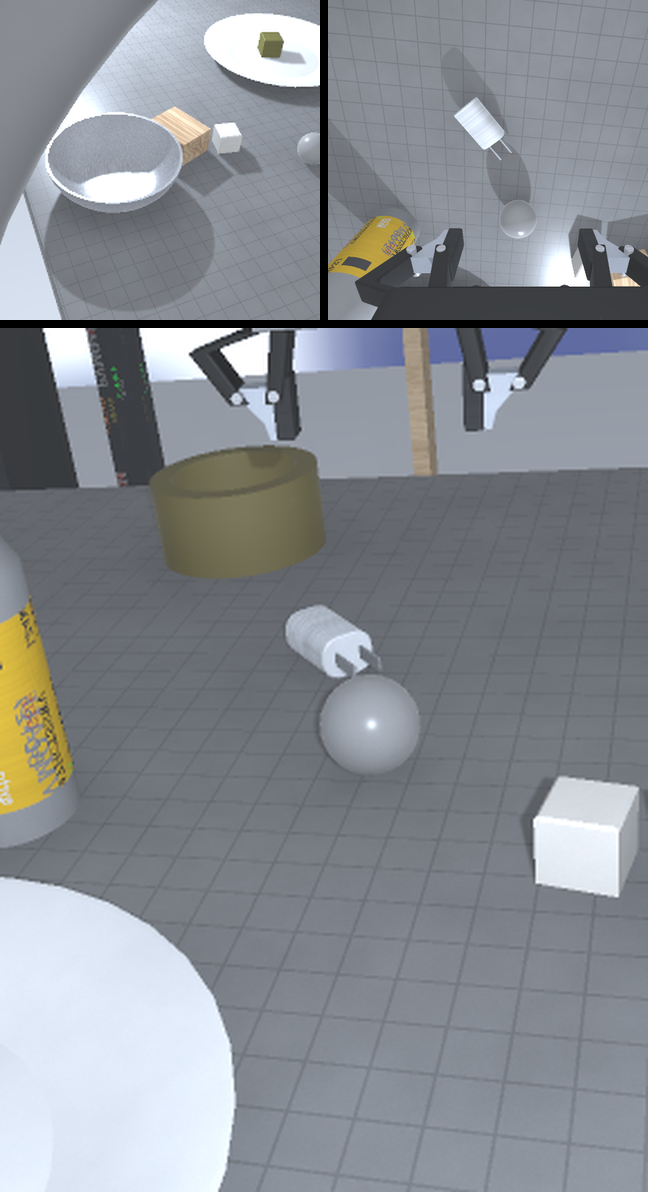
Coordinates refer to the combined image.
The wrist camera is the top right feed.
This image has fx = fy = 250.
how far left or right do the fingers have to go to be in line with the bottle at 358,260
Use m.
0.141 m to the left
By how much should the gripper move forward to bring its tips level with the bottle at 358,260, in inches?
1.8 in
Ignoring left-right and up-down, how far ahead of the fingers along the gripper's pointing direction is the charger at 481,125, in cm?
9.8 cm
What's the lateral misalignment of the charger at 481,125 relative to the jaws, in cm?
3.5 cm to the left
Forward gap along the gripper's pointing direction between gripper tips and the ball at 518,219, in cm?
8.3 cm
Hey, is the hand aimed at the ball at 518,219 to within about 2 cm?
no
